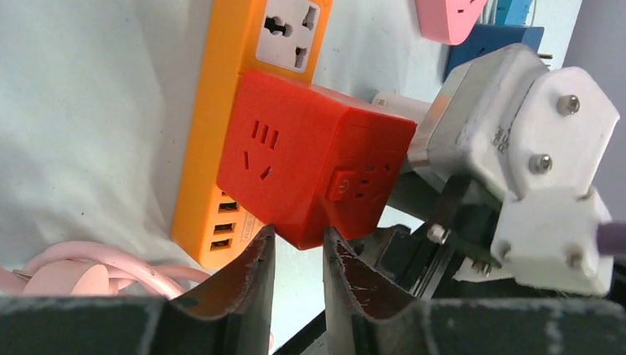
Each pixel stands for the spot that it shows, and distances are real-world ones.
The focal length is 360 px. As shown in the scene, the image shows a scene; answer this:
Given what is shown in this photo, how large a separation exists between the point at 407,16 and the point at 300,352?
1.054 ft

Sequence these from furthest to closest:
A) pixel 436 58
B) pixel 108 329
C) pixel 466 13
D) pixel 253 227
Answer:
pixel 436 58 → pixel 466 13 → pixel 253 227 → pixel 108 329

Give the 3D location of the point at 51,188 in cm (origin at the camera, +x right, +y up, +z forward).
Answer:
(-11.4, -0.5, 15.3)

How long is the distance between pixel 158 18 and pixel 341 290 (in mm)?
146

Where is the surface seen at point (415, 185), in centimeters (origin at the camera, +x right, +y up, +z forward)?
(5.9, -0.5, 21.2)

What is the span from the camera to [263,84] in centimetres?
15.1

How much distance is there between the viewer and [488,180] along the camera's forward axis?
14.6cm

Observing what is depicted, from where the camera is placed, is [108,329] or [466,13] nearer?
[108,329]

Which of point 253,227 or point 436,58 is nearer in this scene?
point 253,227

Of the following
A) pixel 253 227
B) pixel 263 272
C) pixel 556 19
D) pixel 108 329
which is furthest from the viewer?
pixel 556 19

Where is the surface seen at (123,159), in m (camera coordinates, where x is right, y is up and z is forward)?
(-0.091, 0.009, 0.170)

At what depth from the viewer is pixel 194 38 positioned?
0.174 meters

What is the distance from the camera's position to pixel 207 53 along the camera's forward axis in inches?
6.93

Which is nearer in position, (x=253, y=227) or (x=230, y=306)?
(x=230, y=306)

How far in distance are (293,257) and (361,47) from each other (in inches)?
6.65

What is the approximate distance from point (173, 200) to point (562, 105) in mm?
188

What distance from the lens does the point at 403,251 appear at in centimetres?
14.9

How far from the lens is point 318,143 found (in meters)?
0.134

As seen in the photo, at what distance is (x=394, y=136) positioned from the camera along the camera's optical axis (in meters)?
0.155

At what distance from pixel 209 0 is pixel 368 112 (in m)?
0.099

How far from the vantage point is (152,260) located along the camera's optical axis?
0.200 m

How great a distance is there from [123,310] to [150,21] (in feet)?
0.521

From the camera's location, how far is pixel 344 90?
0.264 metres
